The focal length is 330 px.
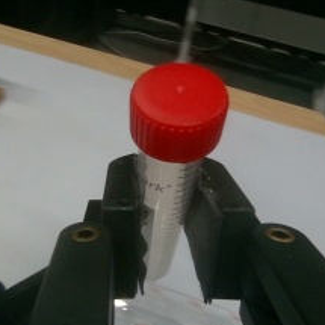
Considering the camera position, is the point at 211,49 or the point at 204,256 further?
the point at 211,49

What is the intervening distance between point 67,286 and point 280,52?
89.80 inches

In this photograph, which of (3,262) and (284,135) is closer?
(3,262)

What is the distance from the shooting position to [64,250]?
0.063 m

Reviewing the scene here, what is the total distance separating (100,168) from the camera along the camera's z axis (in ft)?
1.141

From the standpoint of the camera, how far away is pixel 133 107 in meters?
0.059

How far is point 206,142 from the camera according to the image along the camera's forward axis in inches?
2.41

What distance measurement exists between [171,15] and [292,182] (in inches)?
80.40

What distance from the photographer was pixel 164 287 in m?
0.265

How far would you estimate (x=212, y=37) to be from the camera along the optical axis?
7.032 ft

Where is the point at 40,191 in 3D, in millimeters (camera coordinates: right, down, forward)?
(-120, 28, 312)

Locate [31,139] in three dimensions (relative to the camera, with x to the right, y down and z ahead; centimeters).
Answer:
(-15.0, -2.6, 36.2)

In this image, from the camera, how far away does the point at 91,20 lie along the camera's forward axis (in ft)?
5.479

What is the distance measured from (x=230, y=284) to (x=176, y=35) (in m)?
2.219

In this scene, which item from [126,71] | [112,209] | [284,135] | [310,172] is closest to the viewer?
[112,209]

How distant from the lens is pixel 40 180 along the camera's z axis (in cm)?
32.3

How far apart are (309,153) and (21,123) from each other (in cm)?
35.2
